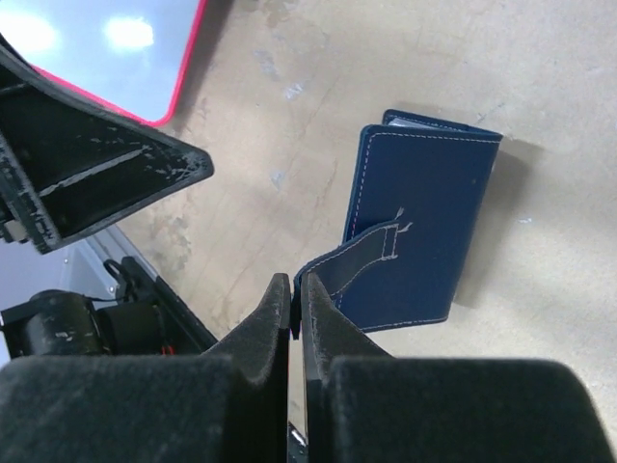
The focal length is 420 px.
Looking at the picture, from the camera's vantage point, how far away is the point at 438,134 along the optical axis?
180mm

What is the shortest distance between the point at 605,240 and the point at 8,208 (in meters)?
0.268

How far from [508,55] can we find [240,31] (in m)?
0.227

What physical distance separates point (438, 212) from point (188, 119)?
1.005 feet

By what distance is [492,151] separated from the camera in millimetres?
195

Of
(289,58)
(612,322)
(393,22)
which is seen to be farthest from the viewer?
(289,58)

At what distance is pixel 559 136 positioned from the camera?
0.685 feet

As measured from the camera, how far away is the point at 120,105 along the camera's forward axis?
407 millimetres

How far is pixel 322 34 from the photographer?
11.84 inches

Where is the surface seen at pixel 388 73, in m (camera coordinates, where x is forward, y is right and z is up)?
(0.268, 0.050, 0.100)

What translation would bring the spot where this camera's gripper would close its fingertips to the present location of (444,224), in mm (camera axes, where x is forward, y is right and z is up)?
(51, 69, 21)

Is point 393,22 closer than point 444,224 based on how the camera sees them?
No

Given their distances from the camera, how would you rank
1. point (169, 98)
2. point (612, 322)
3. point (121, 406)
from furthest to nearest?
point (169, 98) → point (612, 322) → point (121, 406)

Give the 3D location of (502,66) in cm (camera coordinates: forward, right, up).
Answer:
(22.4, 10.3, 8.8)

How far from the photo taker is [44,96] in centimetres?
16.4

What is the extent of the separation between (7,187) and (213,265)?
10.18 inches

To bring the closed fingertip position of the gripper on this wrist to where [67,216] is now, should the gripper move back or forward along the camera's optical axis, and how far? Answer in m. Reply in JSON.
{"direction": "forward", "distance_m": 0.029}

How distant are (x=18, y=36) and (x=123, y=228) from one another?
0.768ft

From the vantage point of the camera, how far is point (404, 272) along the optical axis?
20.4 centimetres

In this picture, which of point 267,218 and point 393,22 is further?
point 267,218

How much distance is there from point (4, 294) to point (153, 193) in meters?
0.608

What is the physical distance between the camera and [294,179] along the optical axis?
1.079 ft

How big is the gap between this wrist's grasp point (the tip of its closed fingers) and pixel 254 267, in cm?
22.3

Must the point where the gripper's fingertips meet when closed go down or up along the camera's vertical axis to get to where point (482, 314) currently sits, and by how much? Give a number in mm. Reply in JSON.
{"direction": "down", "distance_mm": 30}

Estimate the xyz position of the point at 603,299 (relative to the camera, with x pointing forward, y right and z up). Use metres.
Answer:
(0.201, 0.142, -0.033)

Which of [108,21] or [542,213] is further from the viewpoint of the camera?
[108,21]

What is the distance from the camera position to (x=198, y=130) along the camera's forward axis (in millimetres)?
409
